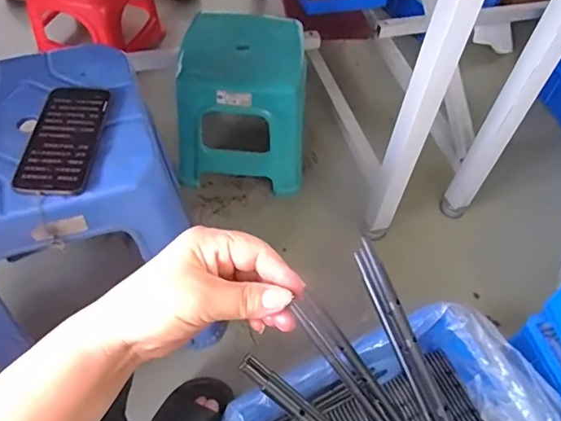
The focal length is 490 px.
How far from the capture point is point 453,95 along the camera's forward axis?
38.46 inches

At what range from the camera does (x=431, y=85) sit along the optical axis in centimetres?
69.8

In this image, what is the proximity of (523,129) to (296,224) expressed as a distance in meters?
0.649

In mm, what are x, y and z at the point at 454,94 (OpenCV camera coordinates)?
(350, -233, 976)

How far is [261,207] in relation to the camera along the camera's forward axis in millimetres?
1069

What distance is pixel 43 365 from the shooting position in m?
0.295

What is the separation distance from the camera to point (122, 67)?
2.185 feet

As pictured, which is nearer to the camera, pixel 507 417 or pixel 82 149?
pixel 82 149

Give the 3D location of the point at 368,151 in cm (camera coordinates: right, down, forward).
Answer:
(19.6, -13.0, 108.2)

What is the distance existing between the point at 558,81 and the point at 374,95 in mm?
484

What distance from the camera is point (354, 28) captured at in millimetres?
1249

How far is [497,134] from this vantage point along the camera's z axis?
0.880 m

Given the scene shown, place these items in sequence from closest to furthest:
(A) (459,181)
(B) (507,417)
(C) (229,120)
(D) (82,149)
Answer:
(D) (82,149) → (B) (507,417) → (A) (459,181) → (C) (229,120)

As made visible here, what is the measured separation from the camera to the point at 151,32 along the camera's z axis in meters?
1.316

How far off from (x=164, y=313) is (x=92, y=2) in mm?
1095

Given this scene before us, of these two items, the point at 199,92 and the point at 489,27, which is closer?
the point at 199,92

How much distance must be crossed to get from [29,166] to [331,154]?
2.359 feet

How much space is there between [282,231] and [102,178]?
1.729ft

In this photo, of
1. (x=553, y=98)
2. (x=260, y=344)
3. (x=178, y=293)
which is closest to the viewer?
(x=178, y=293)

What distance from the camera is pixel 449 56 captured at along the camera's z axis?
660mm

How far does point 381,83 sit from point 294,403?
123.5cm

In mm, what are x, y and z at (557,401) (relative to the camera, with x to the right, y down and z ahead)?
(400, 276, 698)

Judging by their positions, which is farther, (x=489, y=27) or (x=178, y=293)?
(x=489, y=27)
